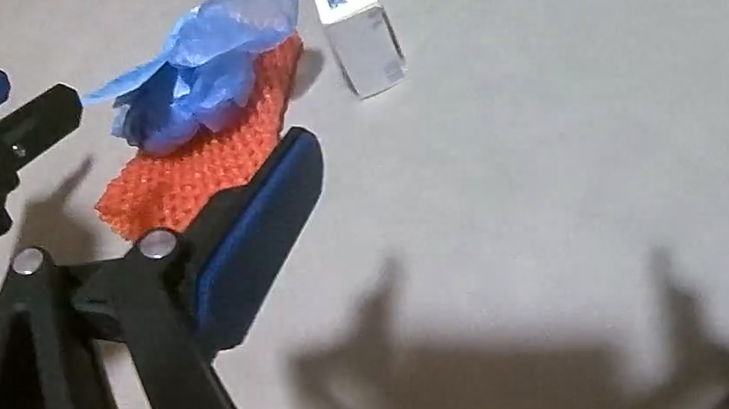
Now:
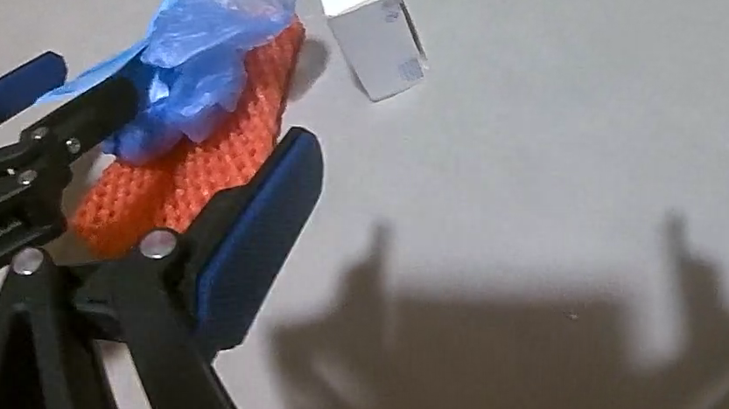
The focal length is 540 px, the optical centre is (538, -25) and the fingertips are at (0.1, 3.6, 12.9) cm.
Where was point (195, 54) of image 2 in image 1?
[214, 57]
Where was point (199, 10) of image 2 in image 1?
[216, 21]
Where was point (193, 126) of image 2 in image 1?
[211, 117]
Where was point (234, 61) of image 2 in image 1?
[246, 64]
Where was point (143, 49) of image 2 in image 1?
[169, 56]
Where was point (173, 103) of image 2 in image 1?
[194, 98]
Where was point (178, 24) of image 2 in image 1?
[200, 33]
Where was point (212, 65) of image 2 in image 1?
[227, 66]
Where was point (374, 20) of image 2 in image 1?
[362, 28]
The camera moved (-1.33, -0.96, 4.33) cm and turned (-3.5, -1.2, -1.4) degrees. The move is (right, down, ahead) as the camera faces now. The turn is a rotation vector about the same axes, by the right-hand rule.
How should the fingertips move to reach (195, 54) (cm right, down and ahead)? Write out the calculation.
Same point in image 1: (214, 57)
Lens distortion: noticeable, but triangulation still works here
Without the rotation = (214, 57) rotated by (3.5, 1.2, 1.4) degrees = (230, 15)
Shift in y = 15 - 54 = -39 px
Pixels from centre = 15 - (-25) = 40 px
Depth = (focal length × move down - pixels from centre × move ahead) / shift = (540 × (-0.96) - 40 × 4.33) / (-39) = (-518.4 - 173.2) / (-39) = -691.6 / (-39) = 17.7 cm
Right of the camera ≈ -13.3 cm
Down from the camera ≈ 3.1 cm
Offset = (right, down, depth) - fingertips = (-13.3, 3.1, 17.7) - (0.1, 3.6, 12.9) = (-13.4, -0.5, 4.8) cm
Between the fingers? no
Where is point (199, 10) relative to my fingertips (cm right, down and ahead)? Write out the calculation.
Same point in image 1: (216, 21)
Lens distortion: noticeable, but triangulation still works here
Without the rotation = (216, 21) rotated by (3.5, 1.2, 1.4) degrees = (231, -20)
Shift in x = 231 - 199 = 32 px
Pixels from centre = 231 - 538 = -307 px
Depth = (focal length × move right - pixels from centre × move ahead) / shift = (540 × (-1.33) - (-307) × 4.33) / 32 = (-718.2 - (-1329.31)) / 32 = 611.11 / 32 = 19.1 cm
Right of the camera ≈ -14.0 cm
Down from the camera ≈ 1.4 cm
Offset = (right, down, depth) - fingertips = (-14.0, 1.4, 19.1) - (0.1, 3.6, 12.9) = (-14.1, -2.2, 6.2) cm
Between the fingers? no
